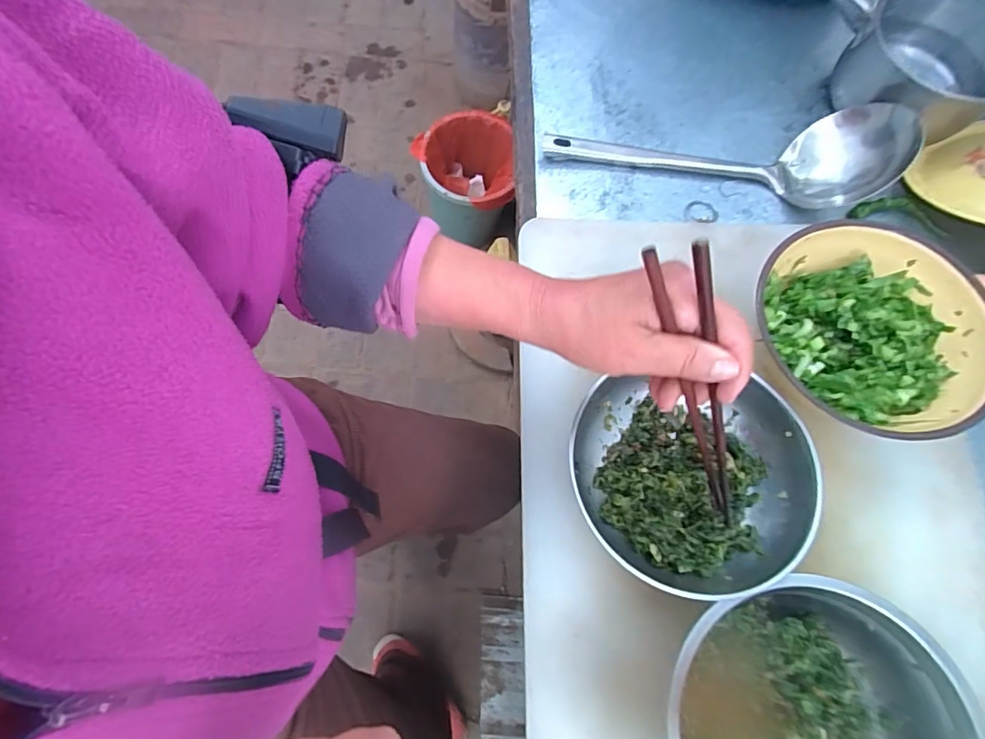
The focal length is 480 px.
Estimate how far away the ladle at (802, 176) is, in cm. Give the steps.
Endpoints: (544, 157), (919, 120)
Physical span: about 38.9 cm
Span in the image = sqrt((919 - 544)^2 + (157 - 120)^2) = 377 px
Depth = focal length * physical span / span in the image = 480 * 38.9 / 377 = 49.5 cm
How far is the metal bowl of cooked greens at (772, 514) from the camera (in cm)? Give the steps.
Endpoints: (571, 482), (823, 482)
Physical span: about 20.8 cm
Span in the image = 823 - 571 = 252 px
Depth = focal length * physical span / span in the image = 480 * 20.8 / 252 = 39.6 cm
